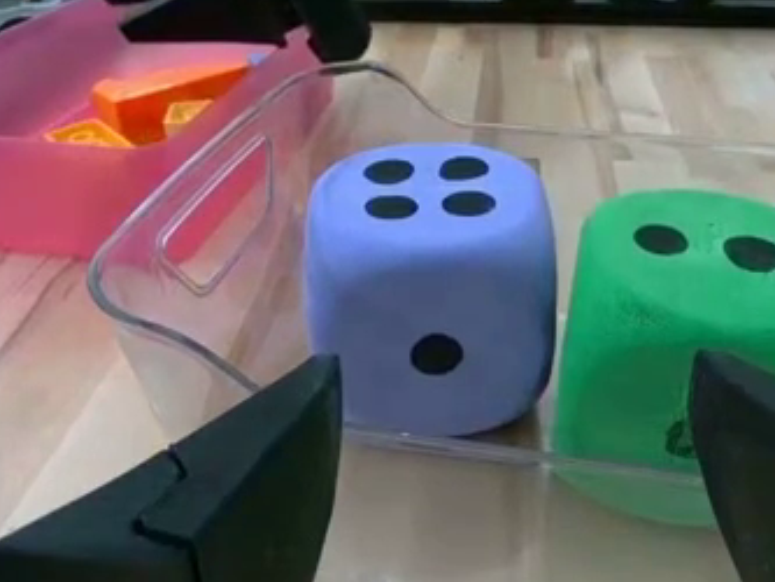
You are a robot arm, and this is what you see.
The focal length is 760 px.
Moving the orange brick at (133, 101) over to the purple die at (429, 259) requires a horizontal shift in the frame to the right.
Relative to the orange brick at (133, 101), the purple die at (429, 259) in camera depth is closer.
The orange brick at (133, 101) is the target; the vertical direction the purple die at (429, 259) needs to travel in the image is up.
